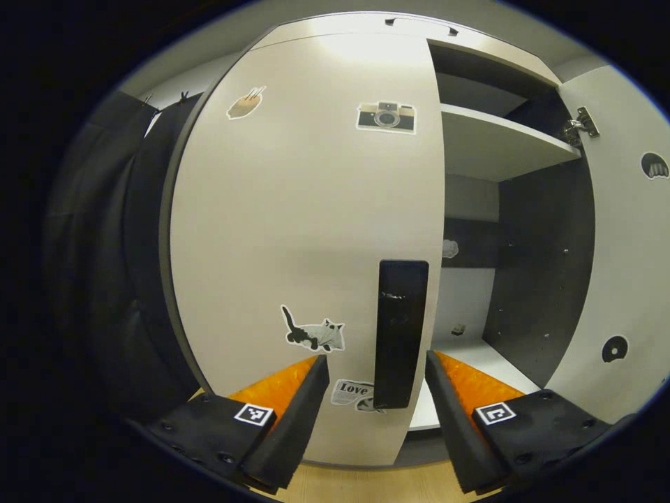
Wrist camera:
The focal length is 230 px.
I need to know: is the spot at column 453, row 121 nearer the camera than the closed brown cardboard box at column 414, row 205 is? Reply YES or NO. I can't spot any closed brown cardboard box.
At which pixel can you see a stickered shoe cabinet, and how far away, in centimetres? column 305, row 209, 16.0 cm
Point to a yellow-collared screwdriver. I can't see the yellow-collared screwdriver here.
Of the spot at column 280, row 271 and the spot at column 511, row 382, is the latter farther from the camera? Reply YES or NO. YES
